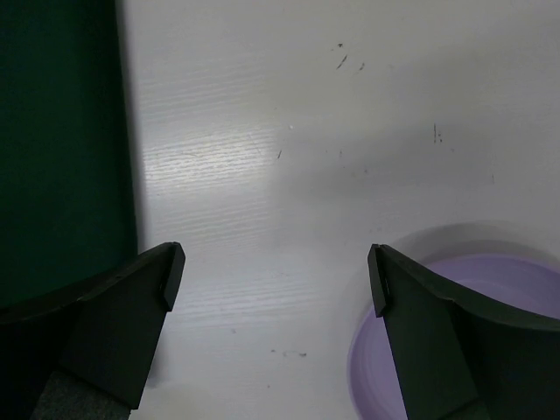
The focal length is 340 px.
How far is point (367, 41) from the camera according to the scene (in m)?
0.240

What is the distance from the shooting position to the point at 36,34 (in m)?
0.254

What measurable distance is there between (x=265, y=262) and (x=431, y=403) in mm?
201

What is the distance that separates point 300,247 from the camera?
277mm

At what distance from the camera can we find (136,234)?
0.288 meters

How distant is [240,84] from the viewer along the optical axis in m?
0.255

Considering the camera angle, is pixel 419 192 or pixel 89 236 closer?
pixel 419 192

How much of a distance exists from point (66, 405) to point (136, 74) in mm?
242

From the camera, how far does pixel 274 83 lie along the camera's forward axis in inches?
9.93

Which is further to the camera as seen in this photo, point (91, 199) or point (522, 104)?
point (91, 199)

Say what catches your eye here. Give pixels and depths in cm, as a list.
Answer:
- mat [60, 148]: 27.2 cm
- plate [516, 285]: 26.2 cm

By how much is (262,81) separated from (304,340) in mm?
215

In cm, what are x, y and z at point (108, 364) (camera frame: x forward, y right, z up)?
(9.4, -5.0, -4.4)

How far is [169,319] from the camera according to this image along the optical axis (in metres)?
0.304

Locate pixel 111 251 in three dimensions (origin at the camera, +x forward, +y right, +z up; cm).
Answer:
(28.7, -14.8, -3.7)

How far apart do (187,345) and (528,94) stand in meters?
0.336

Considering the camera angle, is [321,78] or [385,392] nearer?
[321,78]

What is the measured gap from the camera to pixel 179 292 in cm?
29.7
